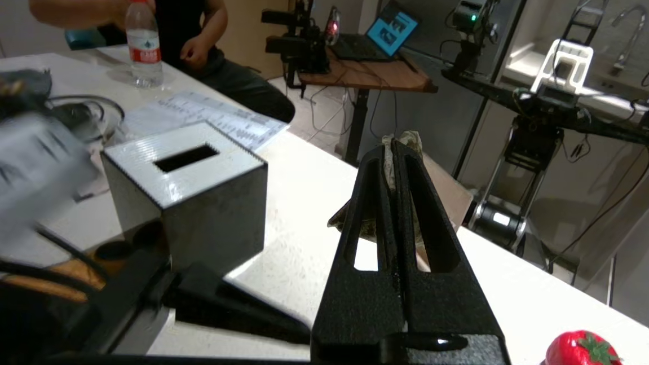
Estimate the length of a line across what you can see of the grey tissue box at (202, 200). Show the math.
True size: about 19.4 cm
Edges: (120, 222), (267, 183)
Apparent size = sqrt((267 - 120)^2 + (222 - 183)^2) = 152 px
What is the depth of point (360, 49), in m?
1.461
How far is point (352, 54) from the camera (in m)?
1.418
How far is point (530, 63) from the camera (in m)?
1.592
